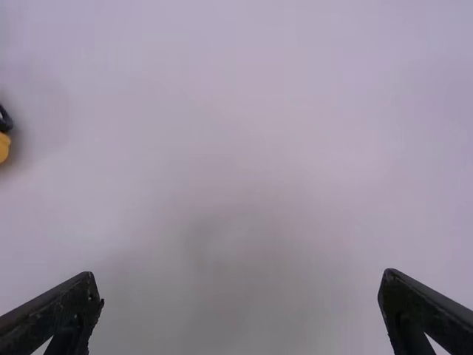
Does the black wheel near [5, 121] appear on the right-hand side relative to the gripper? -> no
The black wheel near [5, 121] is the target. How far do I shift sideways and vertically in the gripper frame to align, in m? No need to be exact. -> It's 0.10 meters to the left and 0.04 meters up.
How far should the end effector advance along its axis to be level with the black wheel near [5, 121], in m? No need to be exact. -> Still 0.05 meters.
